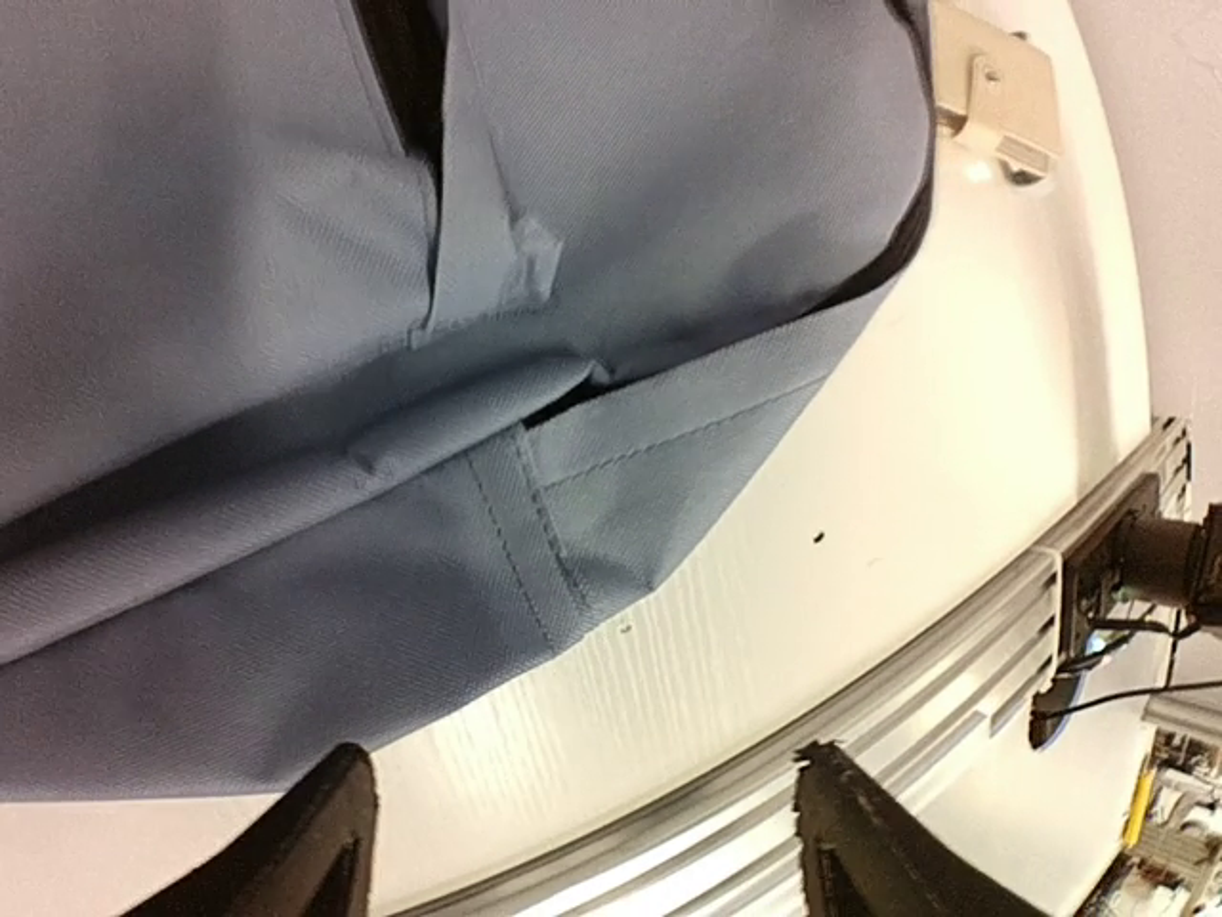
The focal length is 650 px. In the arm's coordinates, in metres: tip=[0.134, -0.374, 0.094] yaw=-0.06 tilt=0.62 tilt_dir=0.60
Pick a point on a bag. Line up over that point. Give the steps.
Bag: pixel (392, 367)
Where the gripper would land: (476, 653)
Error right in the image ~ -0.014 m
Error up in the image ~ 0.065 m
Image right, in the arm's axes = (cos(yaw), sin(yaw)) = (cos(-0.06), sin(-0.06)) = (0.998, -0.060)
Image up, in the arm's axes = (-sin(yaw), cos(yaw)) = (0.060, 0.998)
Move = error right * image right + error up * image up = -0.014 * (0.998, -0.060) + 0.065 * (0.060, 0.998) = (-0.010, 0.066) m
Target = tip + move = (0.134, -0.374) + (-0.010, 0.066) = (0.124, -0.308) m
Length of the move = sqrt((-0.010)**2 + 0.066**2) = 0.067 m
Lined up to begin with (within 0.02 m)? 0.067 >= 0.02, so no
